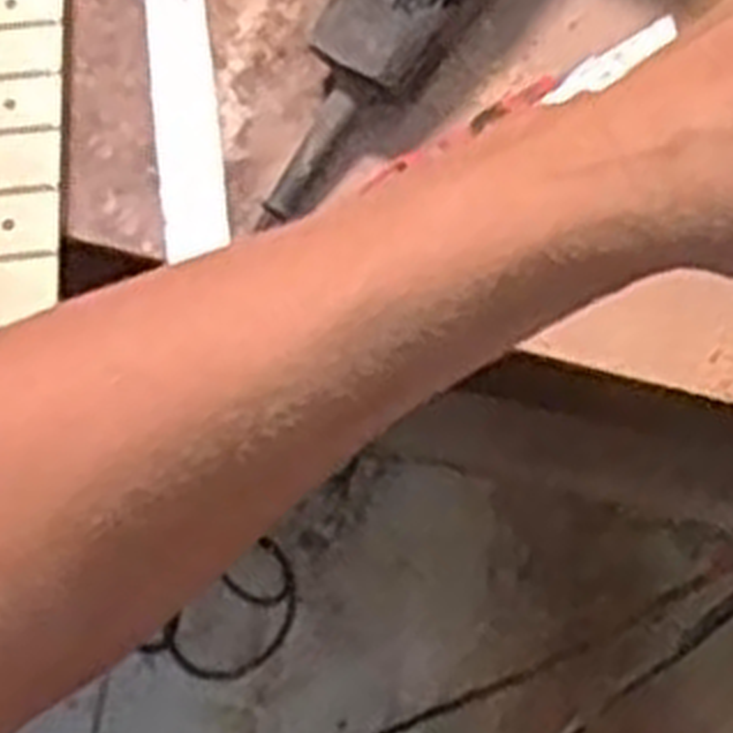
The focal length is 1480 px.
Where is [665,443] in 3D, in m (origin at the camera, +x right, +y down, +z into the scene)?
(0.261, 0.067, 1.294)

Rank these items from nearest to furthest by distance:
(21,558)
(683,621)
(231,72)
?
(21,558) → (231,72) → (683,621)

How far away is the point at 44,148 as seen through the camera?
70.3 centimetres

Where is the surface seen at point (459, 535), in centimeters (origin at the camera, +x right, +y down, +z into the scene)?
(8.4, 15.0, 134.9)

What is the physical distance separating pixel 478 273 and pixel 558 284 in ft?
0.071

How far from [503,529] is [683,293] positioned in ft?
2.270

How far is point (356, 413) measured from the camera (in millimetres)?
323

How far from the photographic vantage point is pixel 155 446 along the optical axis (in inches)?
12.10

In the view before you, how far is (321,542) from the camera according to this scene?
1368 millimetres

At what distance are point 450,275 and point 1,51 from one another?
0.468 metres

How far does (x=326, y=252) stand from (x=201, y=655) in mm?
1065

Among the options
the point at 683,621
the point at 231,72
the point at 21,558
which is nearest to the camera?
the point at 21,558

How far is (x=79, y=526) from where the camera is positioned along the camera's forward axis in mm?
307

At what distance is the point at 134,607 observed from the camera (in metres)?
0.327

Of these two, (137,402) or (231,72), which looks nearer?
(137,402)

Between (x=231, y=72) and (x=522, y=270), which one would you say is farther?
(x=231, y=72)

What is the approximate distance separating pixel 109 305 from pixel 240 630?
1.048 meters

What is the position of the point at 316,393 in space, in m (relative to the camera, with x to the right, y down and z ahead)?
(-0.010, 0.005, 0.312)

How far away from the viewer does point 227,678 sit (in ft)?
4.406

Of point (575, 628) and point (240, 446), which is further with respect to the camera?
point (575, 628)

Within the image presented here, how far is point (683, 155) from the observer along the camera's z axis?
0.312 m

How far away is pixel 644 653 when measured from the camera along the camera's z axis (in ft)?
4.280

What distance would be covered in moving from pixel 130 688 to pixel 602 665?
0.406 meters
